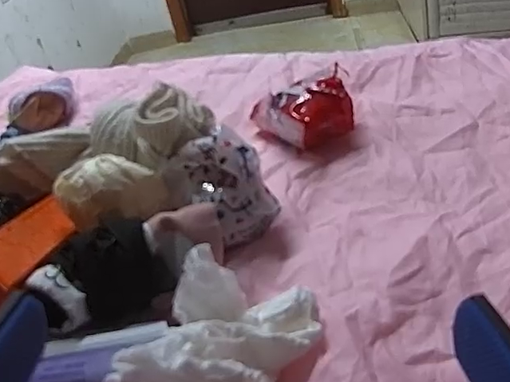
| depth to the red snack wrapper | 27 centimeters |
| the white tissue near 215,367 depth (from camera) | 13 centimeters |
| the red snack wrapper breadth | 5 centimeters |
